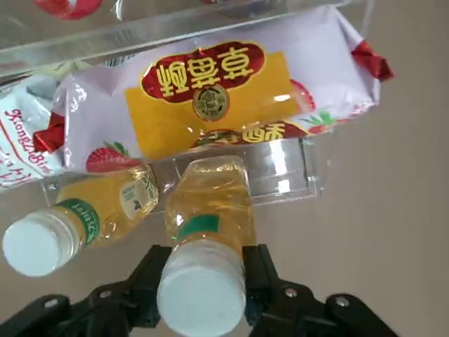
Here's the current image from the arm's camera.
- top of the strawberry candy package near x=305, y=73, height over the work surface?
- 7.0 in
